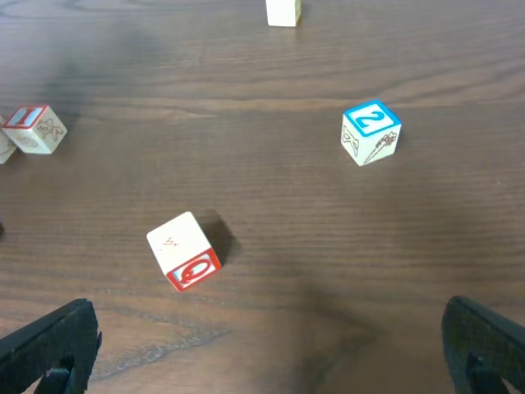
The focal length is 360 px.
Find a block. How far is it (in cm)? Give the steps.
Pixel: (182, 247)
Edge pixels: (167, 222), (199, 282)
Apparent size = sqrt((199 - 167)^2 + (282 - 222)^2) = 68 px
Actual size ≈ 4.2 cm
Distance = focal length * actual size / apparent size = 360 * 4.2 / 68 = 22.2 cm
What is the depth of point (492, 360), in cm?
7.1
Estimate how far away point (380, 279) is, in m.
0.209
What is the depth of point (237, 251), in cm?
23.0
